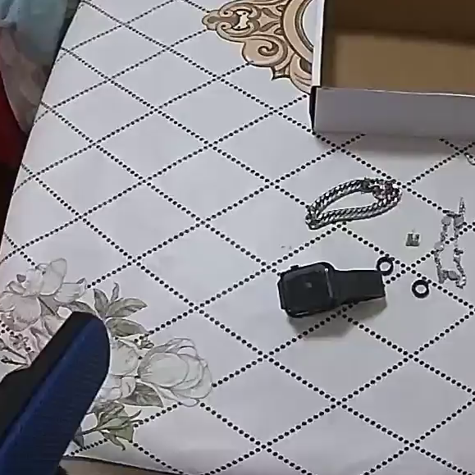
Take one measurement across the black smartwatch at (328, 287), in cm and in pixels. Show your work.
Physical size ~ 7.6 cm
Endpoints: (278, 295), (383, 279)
Size in the image = sqrt((383 - 278)**2 + (295 - 279)**2) = 106 px
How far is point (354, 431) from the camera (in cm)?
32.7
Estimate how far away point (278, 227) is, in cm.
39.0
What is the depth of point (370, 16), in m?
0.45
